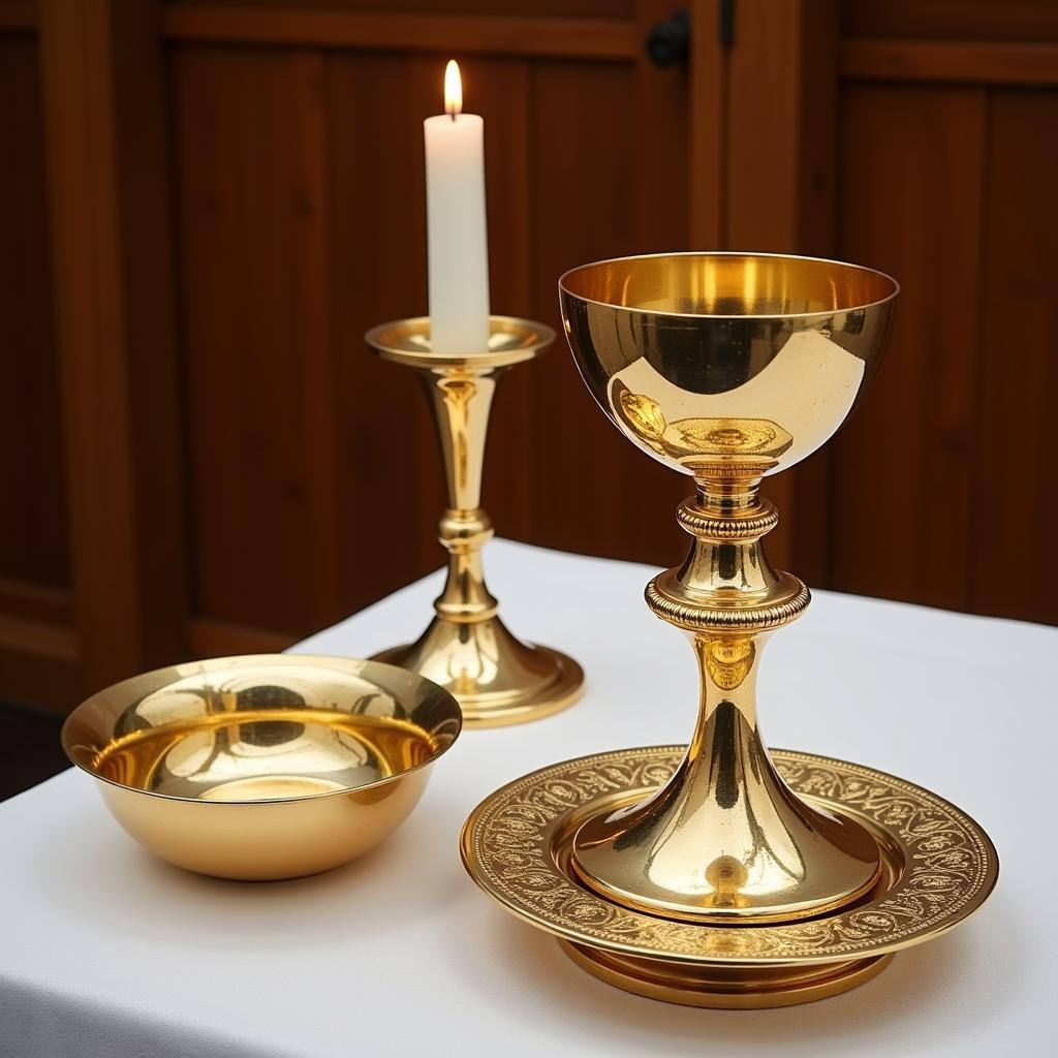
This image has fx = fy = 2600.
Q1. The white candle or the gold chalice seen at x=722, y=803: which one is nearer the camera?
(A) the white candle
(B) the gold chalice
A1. B

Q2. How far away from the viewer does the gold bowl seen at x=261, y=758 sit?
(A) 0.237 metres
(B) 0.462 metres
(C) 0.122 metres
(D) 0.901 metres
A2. D

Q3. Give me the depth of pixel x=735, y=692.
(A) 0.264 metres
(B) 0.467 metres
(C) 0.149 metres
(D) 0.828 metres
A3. D

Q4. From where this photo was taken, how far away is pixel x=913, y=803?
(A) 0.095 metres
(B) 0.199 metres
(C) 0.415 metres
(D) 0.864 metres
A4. D

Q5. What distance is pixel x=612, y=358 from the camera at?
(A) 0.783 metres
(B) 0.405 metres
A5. A

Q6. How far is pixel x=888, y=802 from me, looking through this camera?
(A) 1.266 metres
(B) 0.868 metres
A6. B

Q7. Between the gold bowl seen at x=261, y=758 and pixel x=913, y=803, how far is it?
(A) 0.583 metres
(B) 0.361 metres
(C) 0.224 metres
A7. C

